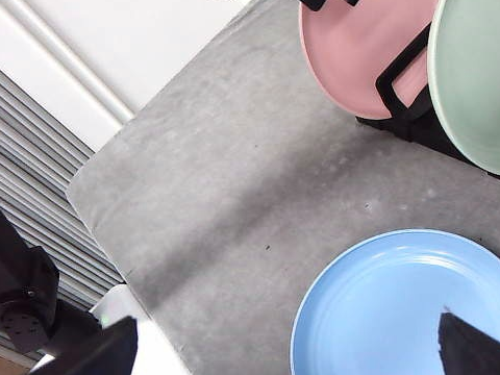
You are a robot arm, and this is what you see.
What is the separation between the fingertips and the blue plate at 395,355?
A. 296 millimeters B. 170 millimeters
A
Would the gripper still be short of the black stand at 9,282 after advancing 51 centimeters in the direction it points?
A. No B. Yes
A
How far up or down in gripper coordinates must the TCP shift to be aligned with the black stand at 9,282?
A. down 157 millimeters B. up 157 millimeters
A
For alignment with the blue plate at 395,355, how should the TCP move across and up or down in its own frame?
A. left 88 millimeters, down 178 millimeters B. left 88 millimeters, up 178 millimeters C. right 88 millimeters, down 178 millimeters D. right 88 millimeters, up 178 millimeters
C
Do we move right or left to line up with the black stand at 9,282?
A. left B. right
A
